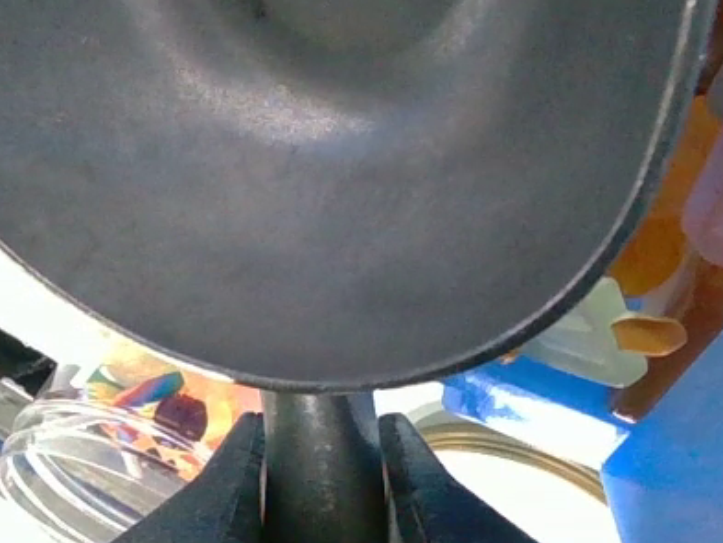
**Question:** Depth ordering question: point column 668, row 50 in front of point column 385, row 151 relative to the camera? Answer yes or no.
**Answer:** Yes.

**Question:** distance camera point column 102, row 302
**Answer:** Approx. 9.2 cm.

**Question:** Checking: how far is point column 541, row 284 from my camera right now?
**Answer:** Approx. 7.6 cm.

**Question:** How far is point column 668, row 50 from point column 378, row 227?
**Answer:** Approx. 4.4 cm.

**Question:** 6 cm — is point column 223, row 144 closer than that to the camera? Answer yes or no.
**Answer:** No.

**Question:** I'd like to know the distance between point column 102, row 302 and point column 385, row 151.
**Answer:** Approx. 4.1 cm.

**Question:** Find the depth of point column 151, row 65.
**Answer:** Approx. 10.5 cm.

